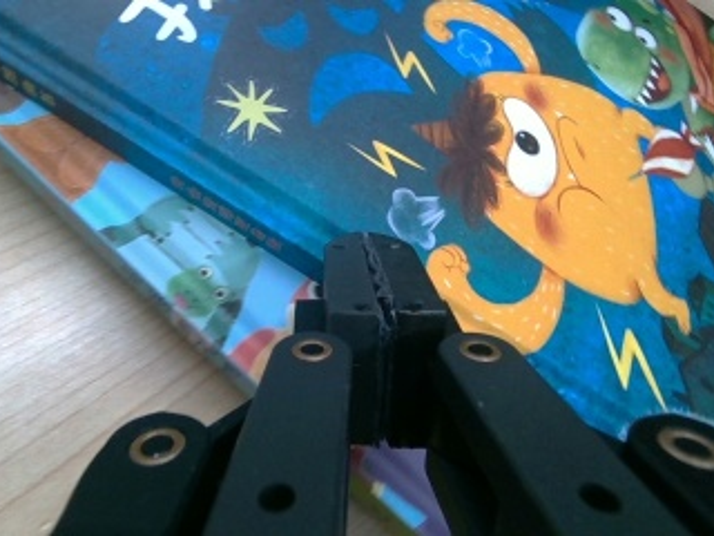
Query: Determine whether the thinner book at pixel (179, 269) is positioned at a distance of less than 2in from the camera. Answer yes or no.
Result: No
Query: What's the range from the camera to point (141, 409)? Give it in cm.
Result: 10.7cm
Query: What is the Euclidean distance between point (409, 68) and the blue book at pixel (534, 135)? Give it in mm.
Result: 46mm
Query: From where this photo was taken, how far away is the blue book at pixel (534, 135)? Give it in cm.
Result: 16.0cm
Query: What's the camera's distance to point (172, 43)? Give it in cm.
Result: 10.7cm
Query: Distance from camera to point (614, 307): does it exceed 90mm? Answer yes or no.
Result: Yes
